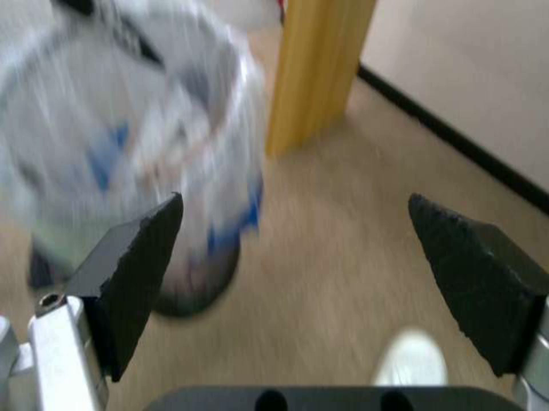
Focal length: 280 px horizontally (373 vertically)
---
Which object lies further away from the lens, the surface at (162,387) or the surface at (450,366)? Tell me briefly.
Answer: The surface at (450,366) is the more distant one.
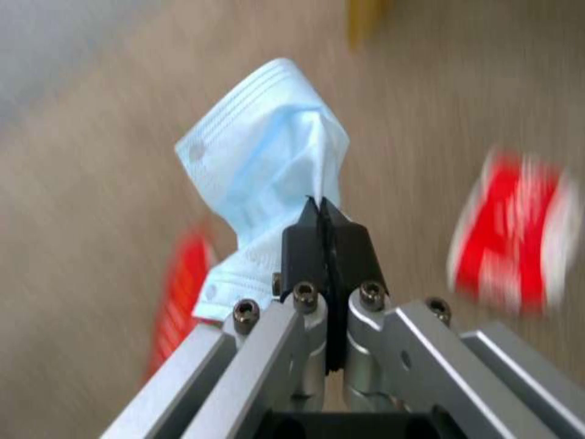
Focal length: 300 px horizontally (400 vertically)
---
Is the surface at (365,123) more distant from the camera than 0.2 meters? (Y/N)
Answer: Y
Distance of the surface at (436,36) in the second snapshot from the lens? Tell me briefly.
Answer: The depth is 0.448 meters.
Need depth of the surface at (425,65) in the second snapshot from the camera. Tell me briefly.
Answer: 0.423 meters from the camera.
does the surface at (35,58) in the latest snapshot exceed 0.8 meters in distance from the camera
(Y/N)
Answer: N
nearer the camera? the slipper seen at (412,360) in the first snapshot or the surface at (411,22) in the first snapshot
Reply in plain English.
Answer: Looks like the slipper seen at (412,360) in the first snapshot.
